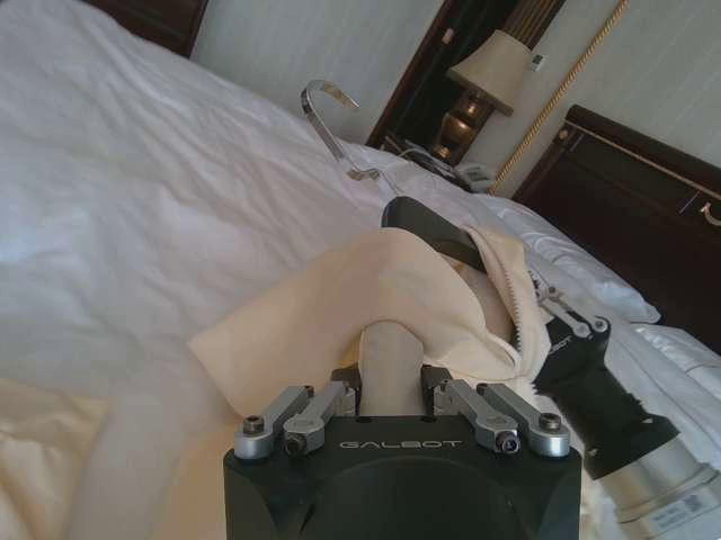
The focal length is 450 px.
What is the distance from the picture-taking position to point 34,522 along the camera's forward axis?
0.773 feet

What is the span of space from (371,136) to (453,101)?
29.32 inches

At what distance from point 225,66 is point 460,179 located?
1.95 m

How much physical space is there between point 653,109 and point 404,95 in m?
2.06

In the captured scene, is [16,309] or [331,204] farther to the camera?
[331,204]

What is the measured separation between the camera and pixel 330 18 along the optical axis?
3184 millimetres

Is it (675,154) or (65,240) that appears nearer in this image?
(65,240)

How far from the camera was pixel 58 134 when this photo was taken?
22.93 inches

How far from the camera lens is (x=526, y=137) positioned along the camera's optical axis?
243.4 cm

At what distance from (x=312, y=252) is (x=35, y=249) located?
1.203ft

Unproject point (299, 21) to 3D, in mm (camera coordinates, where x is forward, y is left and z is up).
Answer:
(3125, 453, 1807)

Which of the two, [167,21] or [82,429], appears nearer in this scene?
[82,429]

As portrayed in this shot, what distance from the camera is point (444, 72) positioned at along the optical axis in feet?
11.57

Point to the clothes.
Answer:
[386, 276]

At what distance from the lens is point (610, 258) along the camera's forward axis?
1.89m

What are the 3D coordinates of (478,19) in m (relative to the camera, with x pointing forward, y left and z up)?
(3.366, -0.881, 1.965)

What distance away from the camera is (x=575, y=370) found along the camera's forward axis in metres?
0.34

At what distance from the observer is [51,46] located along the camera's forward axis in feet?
2.77
